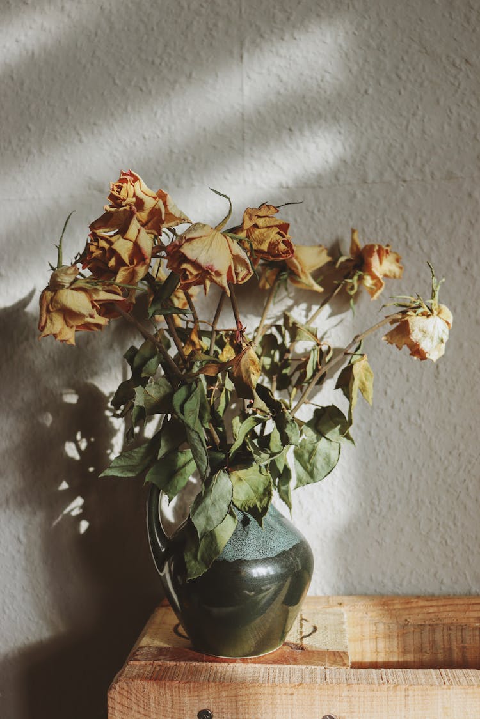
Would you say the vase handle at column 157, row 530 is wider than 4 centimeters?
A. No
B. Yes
A
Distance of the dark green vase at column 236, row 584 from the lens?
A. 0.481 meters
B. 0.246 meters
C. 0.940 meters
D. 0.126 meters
C
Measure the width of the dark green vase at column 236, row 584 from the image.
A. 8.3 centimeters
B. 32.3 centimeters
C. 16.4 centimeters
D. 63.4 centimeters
C
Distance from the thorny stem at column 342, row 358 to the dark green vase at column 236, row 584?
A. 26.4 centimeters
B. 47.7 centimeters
A
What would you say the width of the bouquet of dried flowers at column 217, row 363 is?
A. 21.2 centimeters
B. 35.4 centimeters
B
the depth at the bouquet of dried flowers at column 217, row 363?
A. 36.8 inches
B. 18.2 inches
A
